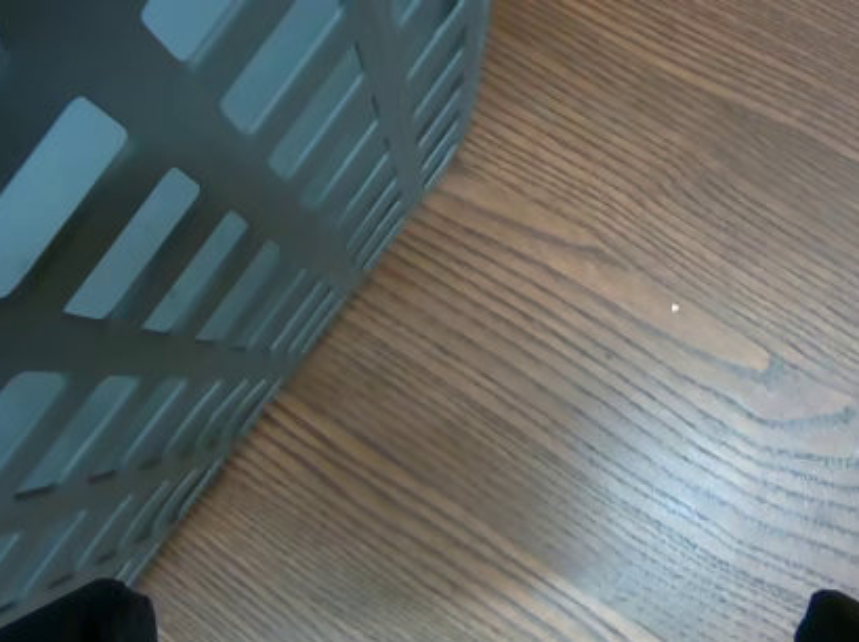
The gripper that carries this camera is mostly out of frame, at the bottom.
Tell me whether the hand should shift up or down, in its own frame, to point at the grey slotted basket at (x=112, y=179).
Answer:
Shift up.
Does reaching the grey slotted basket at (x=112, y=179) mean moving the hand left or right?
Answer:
The grey slotted basket at (x=112, y=179)? left.
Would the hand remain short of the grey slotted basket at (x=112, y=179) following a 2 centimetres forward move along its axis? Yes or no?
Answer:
yes
